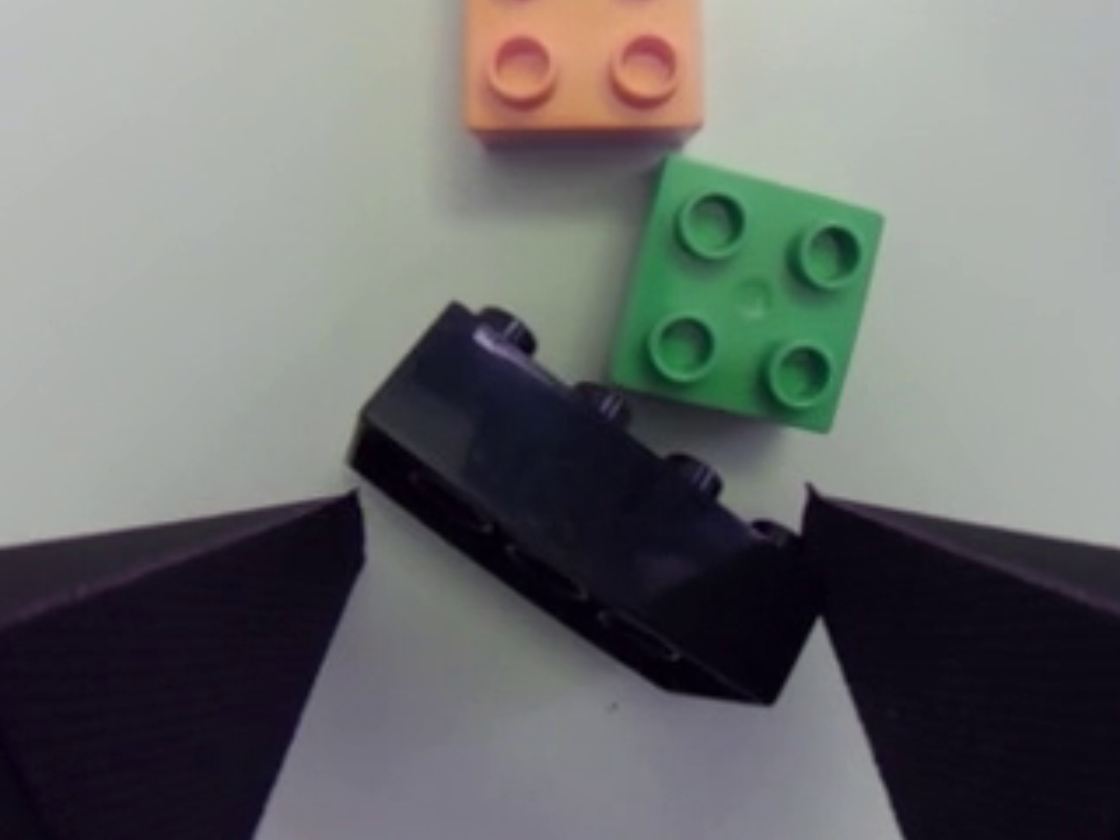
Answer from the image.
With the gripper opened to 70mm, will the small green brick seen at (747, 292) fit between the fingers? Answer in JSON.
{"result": true}

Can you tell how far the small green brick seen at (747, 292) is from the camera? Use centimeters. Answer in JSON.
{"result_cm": 10.3}

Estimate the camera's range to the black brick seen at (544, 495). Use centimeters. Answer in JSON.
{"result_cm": 9.6}

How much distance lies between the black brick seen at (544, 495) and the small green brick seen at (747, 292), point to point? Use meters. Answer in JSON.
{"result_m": 0.037}

